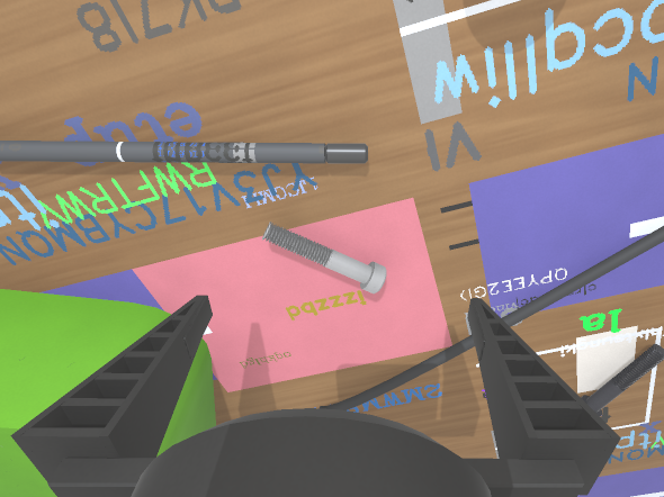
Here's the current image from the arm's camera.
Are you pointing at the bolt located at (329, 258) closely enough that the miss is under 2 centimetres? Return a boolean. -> True
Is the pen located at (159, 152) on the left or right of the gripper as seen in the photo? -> Left, judging by the image.
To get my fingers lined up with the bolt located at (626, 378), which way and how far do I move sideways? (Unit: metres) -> Approximately 0.140 metres to the right.
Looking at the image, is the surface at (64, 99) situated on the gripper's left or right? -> The surface at (64, 99)? left.
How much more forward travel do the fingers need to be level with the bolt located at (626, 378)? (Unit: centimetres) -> About 3.3 centimetres.
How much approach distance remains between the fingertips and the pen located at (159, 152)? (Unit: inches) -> 1.2 inches ahead.
